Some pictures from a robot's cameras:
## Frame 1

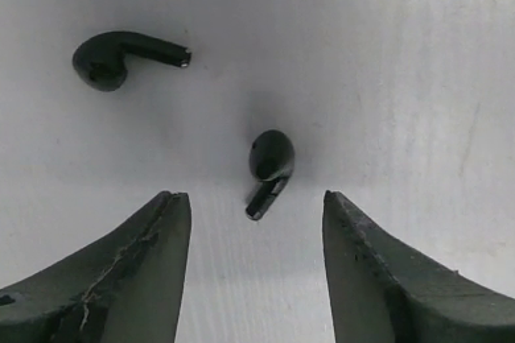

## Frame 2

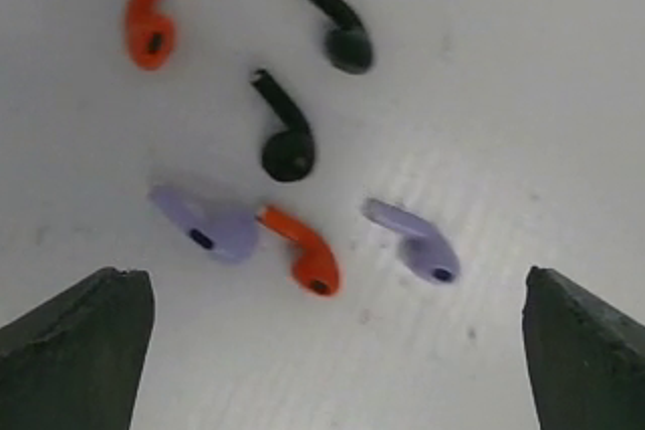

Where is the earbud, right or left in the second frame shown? right
